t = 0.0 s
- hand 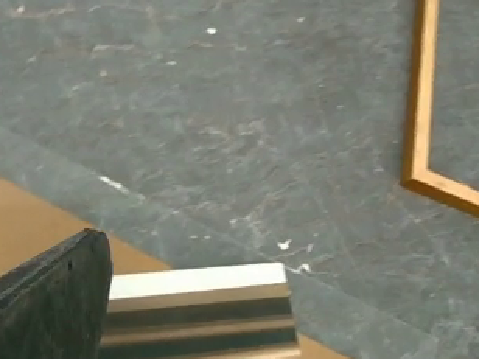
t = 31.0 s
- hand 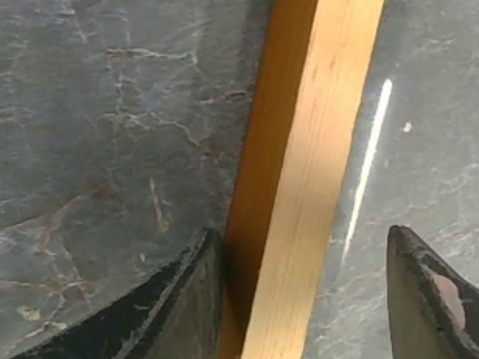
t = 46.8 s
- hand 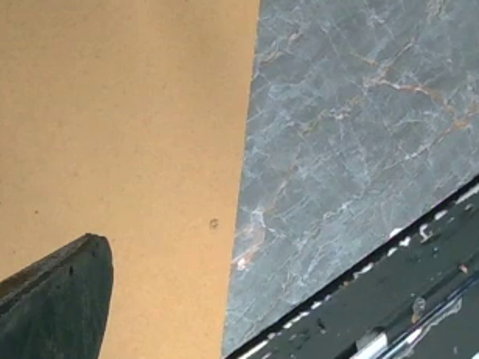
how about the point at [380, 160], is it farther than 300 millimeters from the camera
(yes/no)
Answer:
yes
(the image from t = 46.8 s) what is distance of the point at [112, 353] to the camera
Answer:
336 millimeters
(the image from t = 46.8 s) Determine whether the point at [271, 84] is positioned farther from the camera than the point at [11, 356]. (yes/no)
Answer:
yes
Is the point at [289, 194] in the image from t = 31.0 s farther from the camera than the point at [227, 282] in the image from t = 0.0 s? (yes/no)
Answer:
no
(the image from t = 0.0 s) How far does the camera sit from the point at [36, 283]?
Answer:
113 millimeters
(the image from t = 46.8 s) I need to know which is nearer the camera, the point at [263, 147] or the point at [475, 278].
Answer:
the point at [263, 147]
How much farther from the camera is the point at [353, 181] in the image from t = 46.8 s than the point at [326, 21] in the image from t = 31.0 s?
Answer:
269 millimeters
